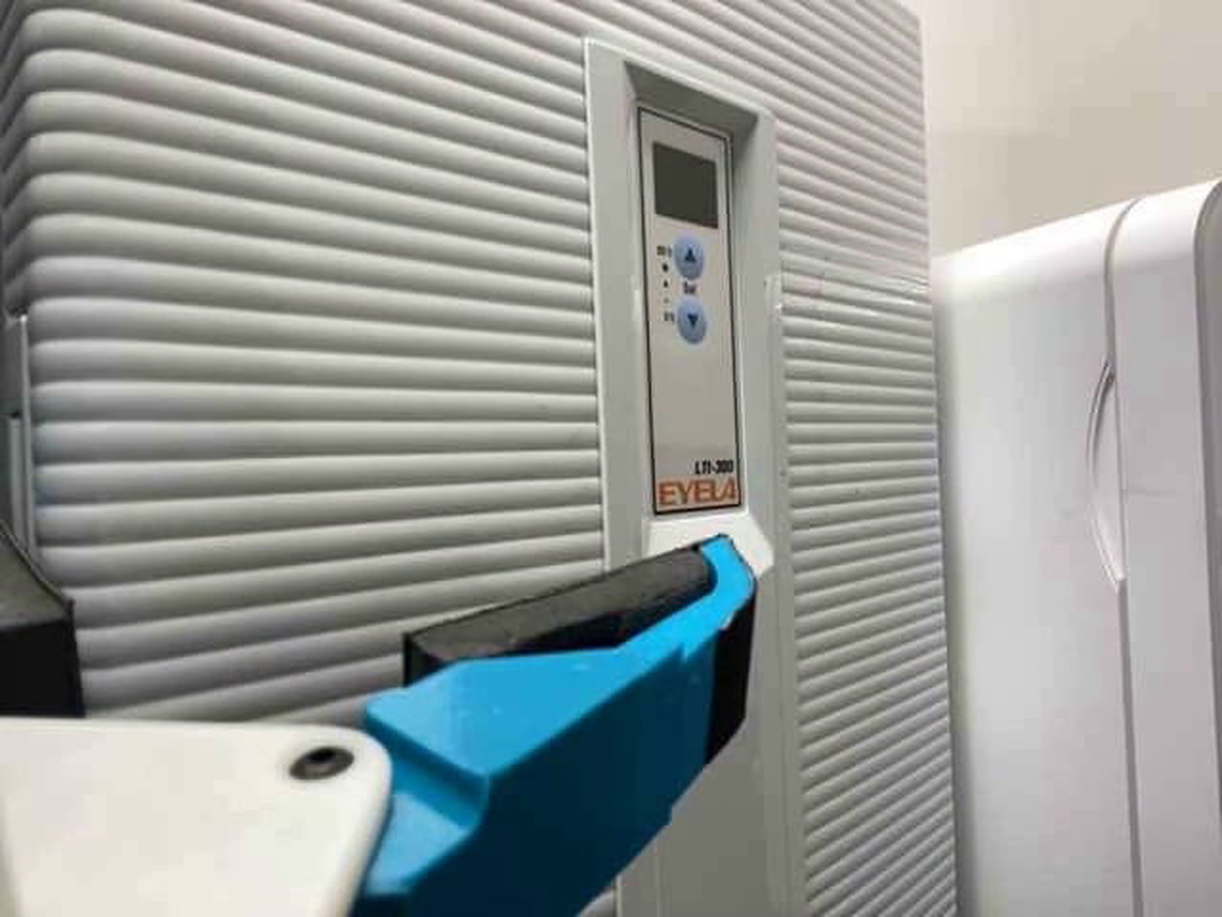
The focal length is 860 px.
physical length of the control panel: 11.1 cm
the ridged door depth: 17.3 cm
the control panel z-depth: 24.8 cm
